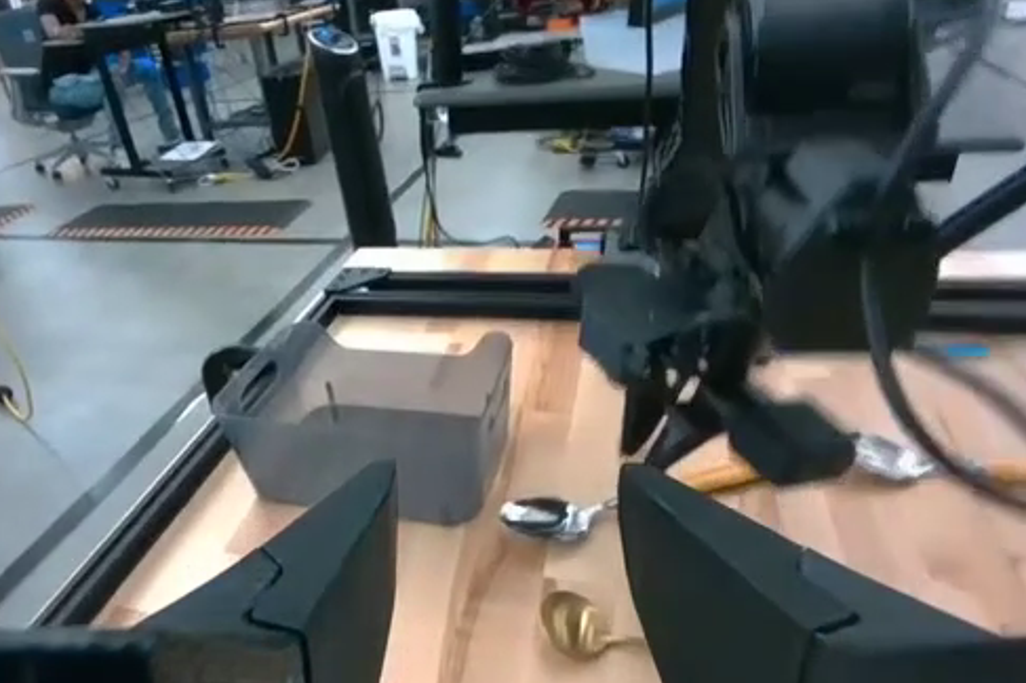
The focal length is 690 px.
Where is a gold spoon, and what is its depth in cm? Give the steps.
Location: (580, 637)
Endpoints: (567, 654), (598, 612)
Size in pixels = sqrt((598 - 567)**2 + (654 - 612)**2) = 52 px
Physical size ~ 2.9 cm
Depth = focal length * physical size / size in pixels = 690 * 2.9 / 52 = 38.5 cm
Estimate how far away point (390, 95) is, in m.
5.140
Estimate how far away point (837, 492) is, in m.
0.454
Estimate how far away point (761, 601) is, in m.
0.066
